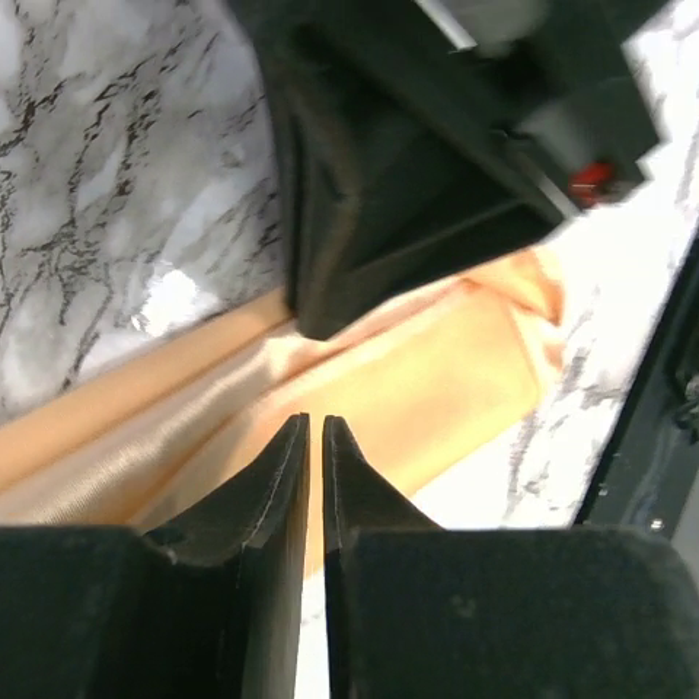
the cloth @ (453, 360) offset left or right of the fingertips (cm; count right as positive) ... +5.0
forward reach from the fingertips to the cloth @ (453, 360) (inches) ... 2.2
